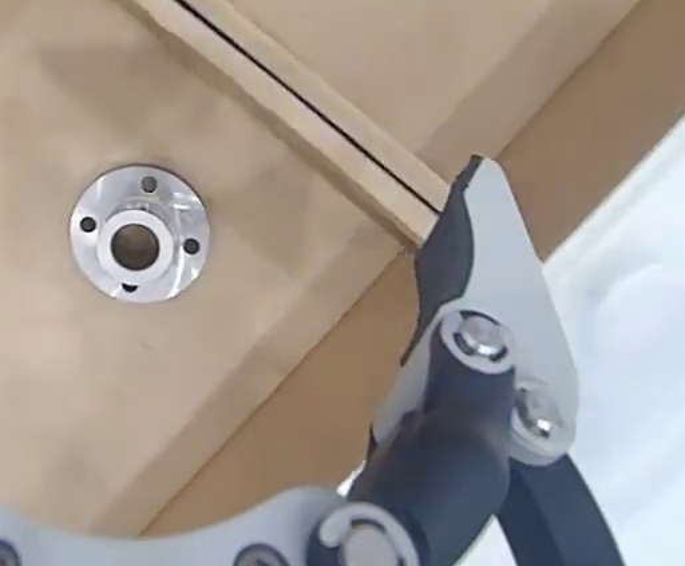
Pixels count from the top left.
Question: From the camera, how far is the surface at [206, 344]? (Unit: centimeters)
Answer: Looks like 27.3cm.

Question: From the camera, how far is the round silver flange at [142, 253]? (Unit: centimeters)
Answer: Looks like 25.1cm.

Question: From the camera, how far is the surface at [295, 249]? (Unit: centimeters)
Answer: Looks like 26.6cm.

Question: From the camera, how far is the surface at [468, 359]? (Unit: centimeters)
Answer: Looks like 9.2cm.

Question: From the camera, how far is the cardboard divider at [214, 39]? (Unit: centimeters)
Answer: Looks like 17.6cm.

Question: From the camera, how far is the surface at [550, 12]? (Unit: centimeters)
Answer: Looks like 25.7cm.

